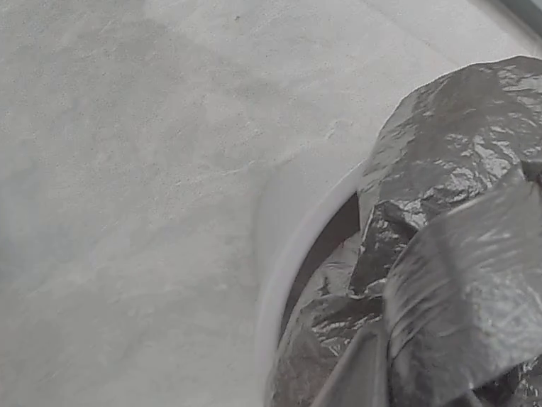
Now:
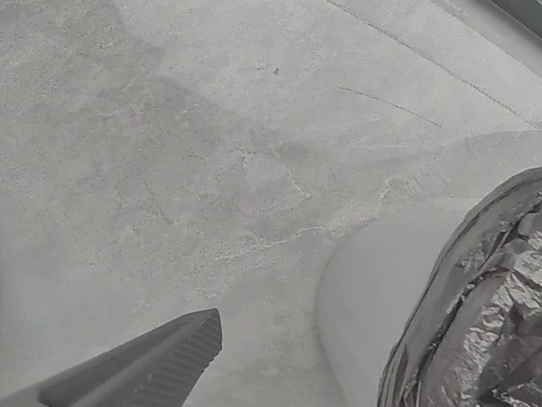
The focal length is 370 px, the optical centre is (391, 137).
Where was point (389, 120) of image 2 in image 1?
[339, 68]
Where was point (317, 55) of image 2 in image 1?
[276, 5]
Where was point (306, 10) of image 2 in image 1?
out of view
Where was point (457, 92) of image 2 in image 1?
[407, 47]
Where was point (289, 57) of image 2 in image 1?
[250, 6]
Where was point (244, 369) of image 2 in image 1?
[198, 283]
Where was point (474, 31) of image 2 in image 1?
out of view
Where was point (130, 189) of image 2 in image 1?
[104, 120]
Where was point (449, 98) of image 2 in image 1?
[399, 51]
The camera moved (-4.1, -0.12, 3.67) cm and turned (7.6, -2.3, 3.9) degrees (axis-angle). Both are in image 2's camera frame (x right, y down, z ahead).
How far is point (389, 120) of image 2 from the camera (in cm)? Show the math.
In image 1: (339, 68)
Lens distortion: small
Corrected for the turn = (339, 68) rotated by (-7.6, 2.3, -3.9) degrees = (352, 121)
Disparity in x = 352 - 389 = -37 px
Pixels from centre = 352 - 391 = -39 px
Depth = (focal length * move right - pixels from centre * move ahead) / disparity = (370 * (-4.1) - (-39) * 3.67) / (-37) = (-1517 - (-143.13)) / (-37) = -1373.87 / (-37) = 37.1 cm
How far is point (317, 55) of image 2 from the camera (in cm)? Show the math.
In image 1: (276, 5)
Lens distortion: too large to triangulate
Depth by eye ≈ 34.5 cm
